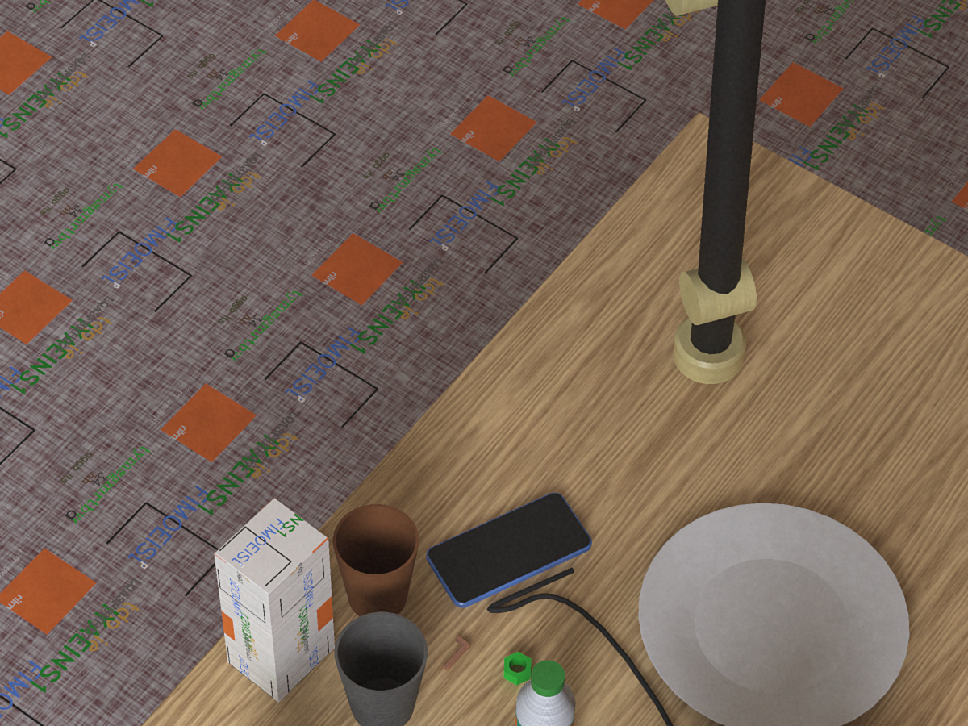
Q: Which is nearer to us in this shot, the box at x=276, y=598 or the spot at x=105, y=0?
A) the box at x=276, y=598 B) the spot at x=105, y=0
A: A
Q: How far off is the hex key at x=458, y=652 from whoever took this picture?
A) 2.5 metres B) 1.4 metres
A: A
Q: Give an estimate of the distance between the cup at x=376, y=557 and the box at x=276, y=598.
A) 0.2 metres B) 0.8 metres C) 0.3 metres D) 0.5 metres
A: A
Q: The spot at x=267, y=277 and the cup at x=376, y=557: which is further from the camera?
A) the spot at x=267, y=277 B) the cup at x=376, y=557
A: A
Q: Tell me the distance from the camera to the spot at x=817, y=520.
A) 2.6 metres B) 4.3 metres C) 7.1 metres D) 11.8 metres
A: A
